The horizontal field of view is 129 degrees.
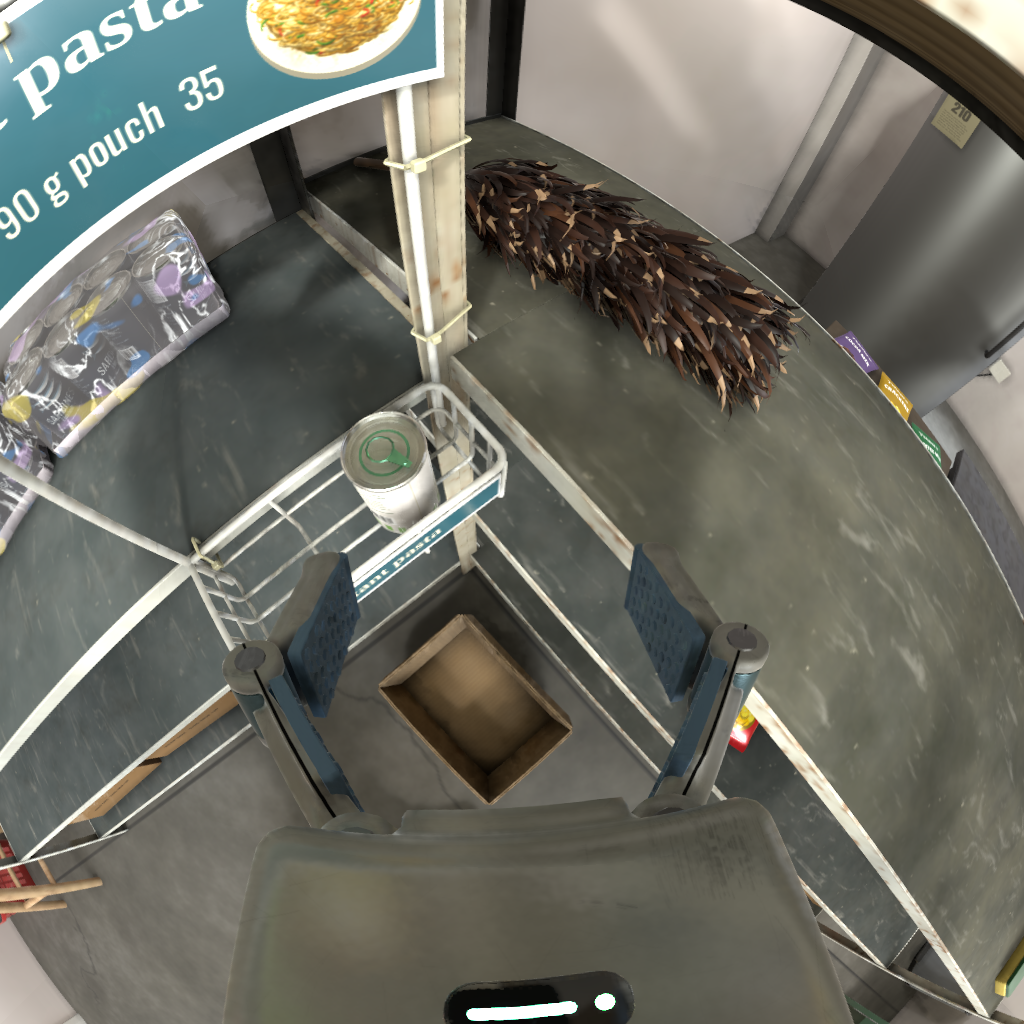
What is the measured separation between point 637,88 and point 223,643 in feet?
3.757

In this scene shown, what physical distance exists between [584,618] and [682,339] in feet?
1.161

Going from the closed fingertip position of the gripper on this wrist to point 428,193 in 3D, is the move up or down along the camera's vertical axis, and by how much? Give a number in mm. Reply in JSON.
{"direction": "up", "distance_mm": 176}

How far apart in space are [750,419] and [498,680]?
0.744m

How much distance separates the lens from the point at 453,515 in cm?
29.3

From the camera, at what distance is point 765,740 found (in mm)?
489

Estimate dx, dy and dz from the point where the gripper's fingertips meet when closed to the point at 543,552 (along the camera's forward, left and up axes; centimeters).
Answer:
(42.6, -4.5, -2.7)

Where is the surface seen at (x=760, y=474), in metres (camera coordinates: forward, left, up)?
(0.289, -0.177, 0.027)

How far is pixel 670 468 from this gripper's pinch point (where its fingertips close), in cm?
19.4

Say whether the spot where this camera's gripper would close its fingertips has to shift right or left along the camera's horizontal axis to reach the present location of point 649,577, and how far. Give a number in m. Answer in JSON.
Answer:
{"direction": "right", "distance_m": 0.045}

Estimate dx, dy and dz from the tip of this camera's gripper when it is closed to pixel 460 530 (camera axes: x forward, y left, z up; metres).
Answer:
(0.543, 0.072, -0.005)

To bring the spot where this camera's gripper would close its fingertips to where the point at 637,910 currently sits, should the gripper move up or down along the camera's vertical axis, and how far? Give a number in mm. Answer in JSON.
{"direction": "down", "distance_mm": 21}

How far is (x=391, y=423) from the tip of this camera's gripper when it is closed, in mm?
172

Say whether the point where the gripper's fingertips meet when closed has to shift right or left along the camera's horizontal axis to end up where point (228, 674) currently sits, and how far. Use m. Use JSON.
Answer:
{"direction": "left", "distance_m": 0.056}

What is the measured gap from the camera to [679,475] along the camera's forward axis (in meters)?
0.284

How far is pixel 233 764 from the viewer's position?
774 mm

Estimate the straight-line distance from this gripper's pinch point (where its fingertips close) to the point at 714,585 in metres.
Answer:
0.183

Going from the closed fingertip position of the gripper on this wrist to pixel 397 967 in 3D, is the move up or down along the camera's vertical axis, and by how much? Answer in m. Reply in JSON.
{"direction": "down", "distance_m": 0.024}

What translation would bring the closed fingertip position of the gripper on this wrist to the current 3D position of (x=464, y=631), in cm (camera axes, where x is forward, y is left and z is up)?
(78.2, 9.3, -22.5)

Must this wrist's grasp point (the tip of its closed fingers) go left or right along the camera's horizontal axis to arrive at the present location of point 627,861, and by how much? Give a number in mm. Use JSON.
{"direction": "right", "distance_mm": 19}
